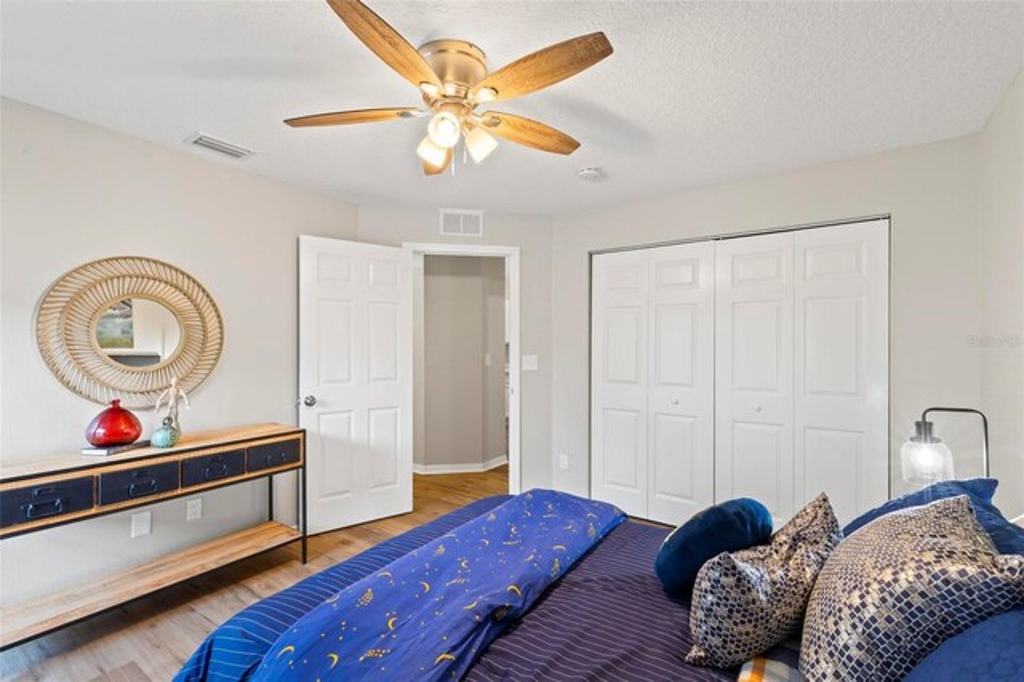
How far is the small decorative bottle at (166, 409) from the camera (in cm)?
246.5
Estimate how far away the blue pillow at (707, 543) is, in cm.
139.7
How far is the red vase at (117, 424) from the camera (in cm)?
233.2
